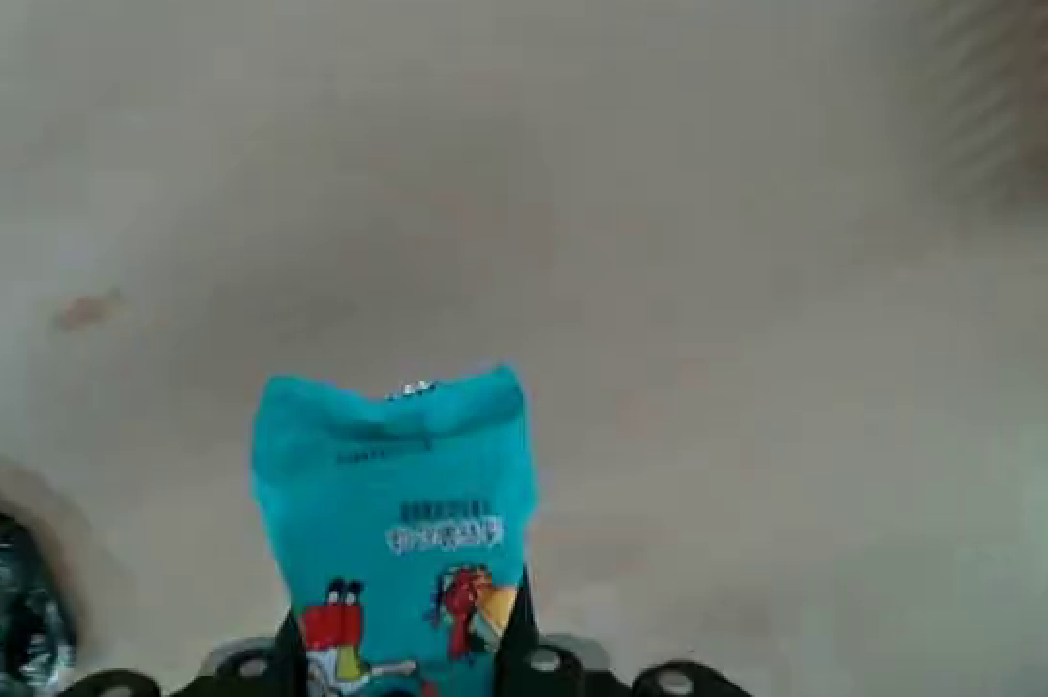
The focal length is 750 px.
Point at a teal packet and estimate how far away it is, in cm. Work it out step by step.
Pixel: (398, 500)
Opposite edges: (287, 588), (520, 578)
Span in the image = sqrt((520 - 287)^2 + (588 - 578)^2) = 233 px
True span ≈ 3.8 cm
Depth = focal length * true span / span in the image = 750 * 3.8 / 233 = 12.2 cm
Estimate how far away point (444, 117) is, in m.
0.446
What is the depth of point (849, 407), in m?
0.504
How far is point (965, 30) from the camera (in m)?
0.391
